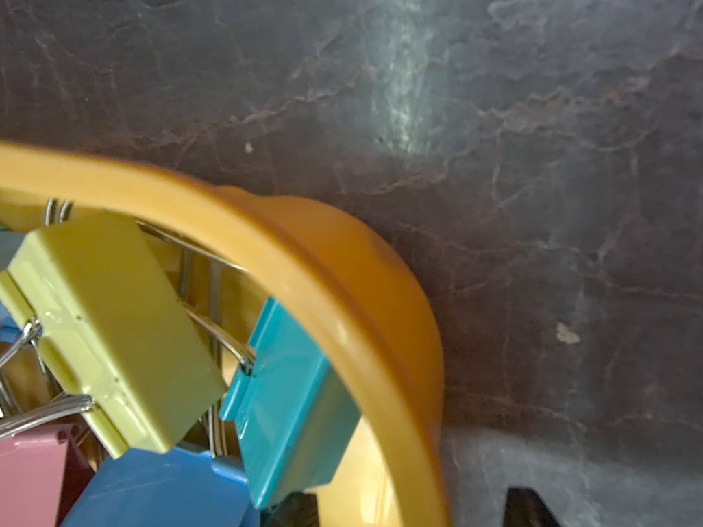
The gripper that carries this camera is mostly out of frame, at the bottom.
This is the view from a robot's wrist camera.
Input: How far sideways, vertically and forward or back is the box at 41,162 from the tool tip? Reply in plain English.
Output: Looks like 1.9 in to the left, 2.8 in up and 0.1 in back.
